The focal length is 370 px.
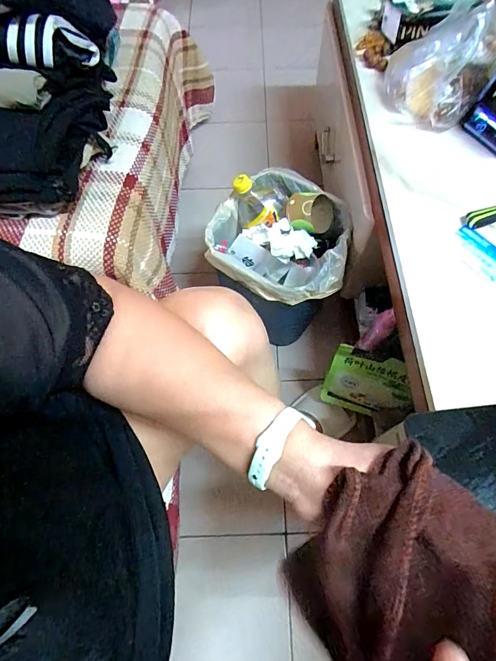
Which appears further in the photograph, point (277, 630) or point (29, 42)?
point (277, 630)

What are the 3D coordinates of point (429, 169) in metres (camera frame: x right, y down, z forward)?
(0.288, -0.256, 0.570)

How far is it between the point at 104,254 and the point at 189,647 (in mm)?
678

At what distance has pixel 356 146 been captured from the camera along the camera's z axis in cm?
68.2

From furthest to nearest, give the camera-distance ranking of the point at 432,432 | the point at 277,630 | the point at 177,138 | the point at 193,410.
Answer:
the point at 177,138 > the point at 277,630 > the point at 432,432 > the point at 193,410

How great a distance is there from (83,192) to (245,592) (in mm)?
753

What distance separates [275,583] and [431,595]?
1.888ft

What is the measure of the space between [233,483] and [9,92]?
0.73 m

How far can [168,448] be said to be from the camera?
420mm

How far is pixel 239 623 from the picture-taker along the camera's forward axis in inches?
27.35

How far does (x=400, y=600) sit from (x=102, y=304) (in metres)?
0.29

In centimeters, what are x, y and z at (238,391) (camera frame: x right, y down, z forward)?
(-0.7, 4.8, 30.2)

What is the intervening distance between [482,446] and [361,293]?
438 millimetres

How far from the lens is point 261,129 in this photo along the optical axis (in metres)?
1.20

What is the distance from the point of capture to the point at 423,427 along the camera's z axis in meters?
0.38

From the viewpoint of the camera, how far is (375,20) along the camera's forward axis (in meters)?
0.68

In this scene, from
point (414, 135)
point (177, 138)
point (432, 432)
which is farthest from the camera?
point (177, 138)

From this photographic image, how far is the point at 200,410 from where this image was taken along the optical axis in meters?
0.30

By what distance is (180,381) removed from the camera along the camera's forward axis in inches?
12.10

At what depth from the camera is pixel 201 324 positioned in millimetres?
376

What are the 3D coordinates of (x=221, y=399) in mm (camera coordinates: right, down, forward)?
(-20, 53, 299)

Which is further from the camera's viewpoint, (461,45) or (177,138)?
(177,138)
